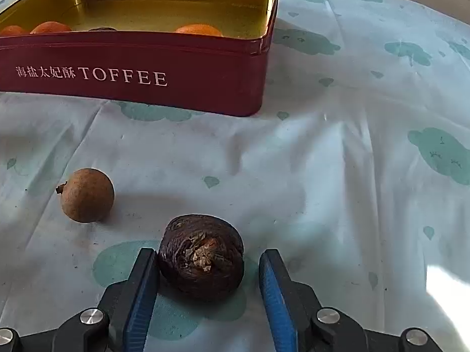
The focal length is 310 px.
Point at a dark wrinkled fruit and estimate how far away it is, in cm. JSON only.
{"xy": [199, 258], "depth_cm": 10.9}
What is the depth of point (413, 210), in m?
0.142
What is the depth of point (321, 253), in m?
0.128
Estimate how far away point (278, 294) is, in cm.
9.1
